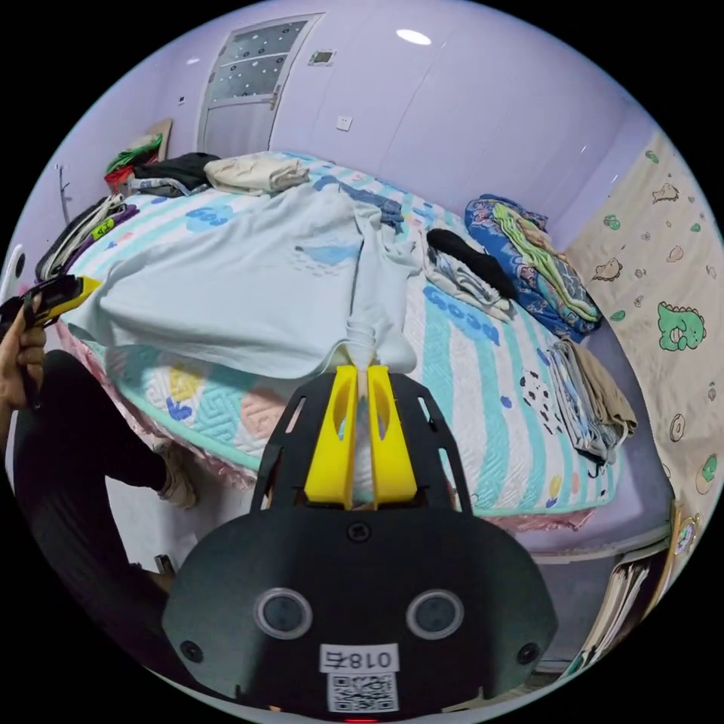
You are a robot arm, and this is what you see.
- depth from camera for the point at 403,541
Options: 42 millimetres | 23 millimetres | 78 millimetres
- 42 millimetres
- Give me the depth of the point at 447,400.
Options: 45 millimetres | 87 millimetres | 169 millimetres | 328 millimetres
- 328 millimetres
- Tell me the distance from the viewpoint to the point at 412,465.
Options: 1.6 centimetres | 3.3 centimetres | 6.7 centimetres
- 6.7 centimetres
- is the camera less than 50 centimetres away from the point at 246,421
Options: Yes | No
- Yes
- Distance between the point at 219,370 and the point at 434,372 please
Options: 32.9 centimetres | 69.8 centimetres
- 32.9 centimetres
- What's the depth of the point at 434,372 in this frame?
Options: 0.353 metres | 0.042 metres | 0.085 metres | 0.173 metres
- 0.353 metres
